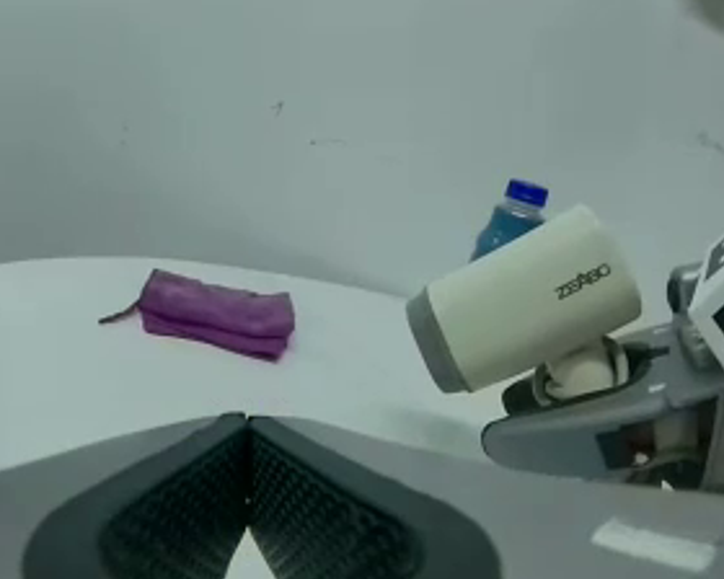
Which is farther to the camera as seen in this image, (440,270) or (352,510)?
(440,270)

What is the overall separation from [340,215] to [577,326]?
387 millimetres

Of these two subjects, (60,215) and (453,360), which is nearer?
(453,360)

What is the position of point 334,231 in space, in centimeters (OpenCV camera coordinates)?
(-3.6, -8.2, 54.9)

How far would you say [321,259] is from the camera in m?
0.567

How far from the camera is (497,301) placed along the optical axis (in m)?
0.208

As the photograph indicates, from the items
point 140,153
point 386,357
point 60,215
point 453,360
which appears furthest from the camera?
point 60,215

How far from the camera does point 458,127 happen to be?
1.598 ft

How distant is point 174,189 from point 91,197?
0.587ft

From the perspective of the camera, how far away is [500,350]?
8.21 inches

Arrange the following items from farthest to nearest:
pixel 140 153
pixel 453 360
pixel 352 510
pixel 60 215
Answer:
pixel 60 215
pixel 140 153
pixel 453 360
pixel 352 510

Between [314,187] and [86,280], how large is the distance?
1.059 feet

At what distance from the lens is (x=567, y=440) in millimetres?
188

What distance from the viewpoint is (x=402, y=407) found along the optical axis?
367mm

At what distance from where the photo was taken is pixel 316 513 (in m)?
0.084

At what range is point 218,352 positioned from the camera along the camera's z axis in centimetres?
34.8

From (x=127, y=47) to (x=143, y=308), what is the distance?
439 millimetres

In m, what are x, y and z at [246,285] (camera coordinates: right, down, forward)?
(-0.144, -0.003, 0.482)

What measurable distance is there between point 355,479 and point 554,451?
15.2 centimetres

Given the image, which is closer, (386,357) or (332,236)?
(386,357)

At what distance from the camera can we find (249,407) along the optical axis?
0.306 metres

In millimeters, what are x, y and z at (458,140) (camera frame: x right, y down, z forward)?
(131, -187, 494)

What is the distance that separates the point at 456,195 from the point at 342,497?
1.610ft
